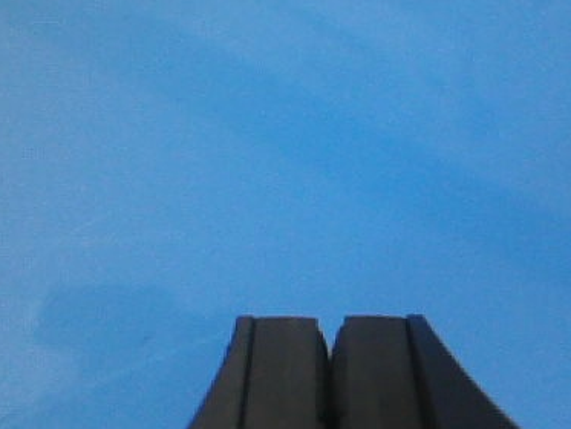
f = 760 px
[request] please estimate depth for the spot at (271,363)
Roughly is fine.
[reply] 0.10 m.
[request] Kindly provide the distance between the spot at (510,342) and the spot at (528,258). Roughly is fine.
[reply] 0.03 m.
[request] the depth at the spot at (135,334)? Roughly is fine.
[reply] 0.22 m.
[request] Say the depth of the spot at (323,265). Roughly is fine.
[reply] 0.22 m.
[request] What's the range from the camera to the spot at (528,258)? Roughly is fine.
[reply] 0.23 m.
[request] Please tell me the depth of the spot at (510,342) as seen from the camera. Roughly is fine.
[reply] 0.23 m.
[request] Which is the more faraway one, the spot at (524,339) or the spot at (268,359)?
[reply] The spot at (524,339).
